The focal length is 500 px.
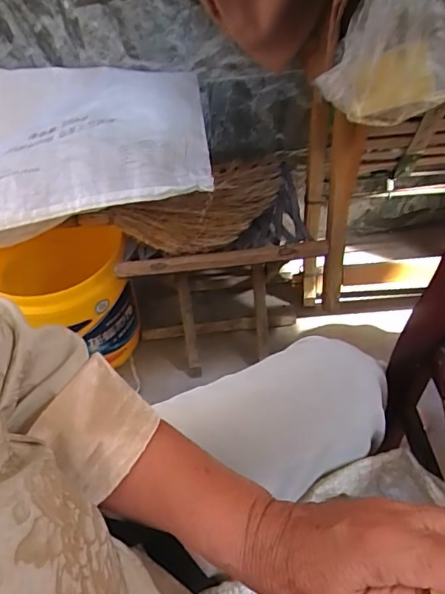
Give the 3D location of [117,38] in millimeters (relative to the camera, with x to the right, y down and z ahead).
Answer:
(-175, -430, 844)

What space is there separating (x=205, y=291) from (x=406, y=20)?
26.08 inches

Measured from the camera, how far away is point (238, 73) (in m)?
0.897

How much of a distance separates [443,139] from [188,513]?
0.799 metres

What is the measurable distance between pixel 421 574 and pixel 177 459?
14.0 centimetres

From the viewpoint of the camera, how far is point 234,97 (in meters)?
0.934

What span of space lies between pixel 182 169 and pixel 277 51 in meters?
0.222

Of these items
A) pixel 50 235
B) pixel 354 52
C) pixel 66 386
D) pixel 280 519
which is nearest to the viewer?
pixel 280 519

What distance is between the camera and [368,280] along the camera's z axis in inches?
34.01

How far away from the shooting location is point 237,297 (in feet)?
3.657

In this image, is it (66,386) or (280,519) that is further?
(66,386)

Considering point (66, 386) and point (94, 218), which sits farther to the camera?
point (94, 218)

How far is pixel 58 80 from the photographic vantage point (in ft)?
2.833

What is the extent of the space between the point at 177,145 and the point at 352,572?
643mm

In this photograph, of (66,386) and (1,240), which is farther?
(1,240)

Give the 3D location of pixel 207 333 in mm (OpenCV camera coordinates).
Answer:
(-32, 77, 1030)

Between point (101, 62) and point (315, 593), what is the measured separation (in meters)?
0.873

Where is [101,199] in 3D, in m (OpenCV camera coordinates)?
(-0.169, -0.135, 0.696)

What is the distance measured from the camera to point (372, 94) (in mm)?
651

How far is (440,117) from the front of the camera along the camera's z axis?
0.802 m

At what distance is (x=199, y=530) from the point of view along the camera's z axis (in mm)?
272

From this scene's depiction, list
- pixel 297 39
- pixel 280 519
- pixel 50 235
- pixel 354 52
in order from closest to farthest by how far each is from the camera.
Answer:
pixel 280 519 < pixel 354 52 < pixel 297 39 < pixel 50 235

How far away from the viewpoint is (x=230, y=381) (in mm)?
452
